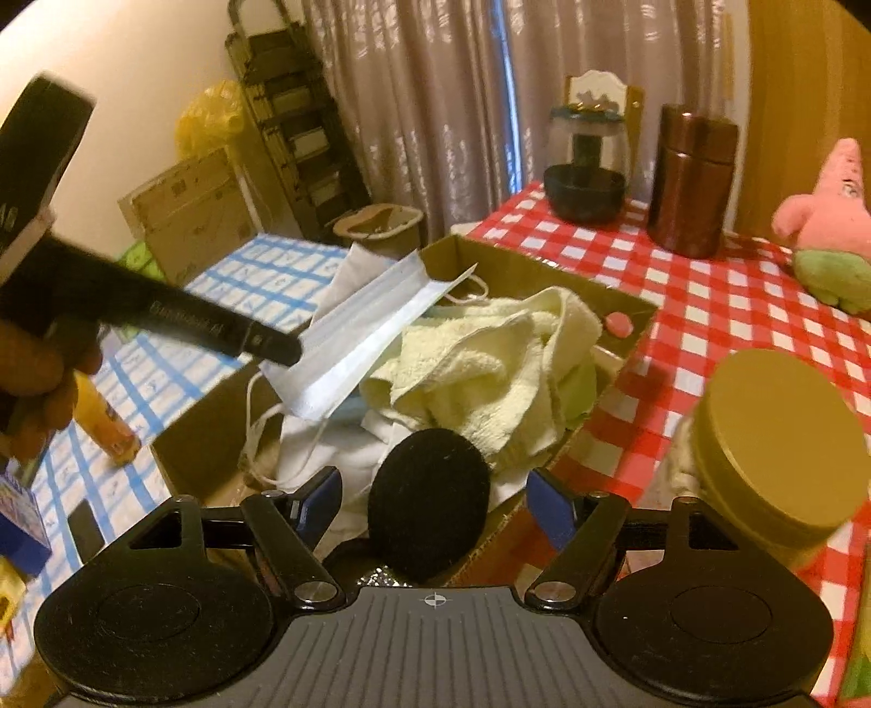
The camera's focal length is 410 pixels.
viewer distance to the cardboard box at (197, 451) (inches) = 10.3
true width of the black round sponge (inches) = 2.6
distance between the black round sponge at (430, 488) and the gold-lidded jar at (781, 416) (inches) = 6.8
the gold-lidded jar at (781, 416) depth (from camera) (inches) = 4.5
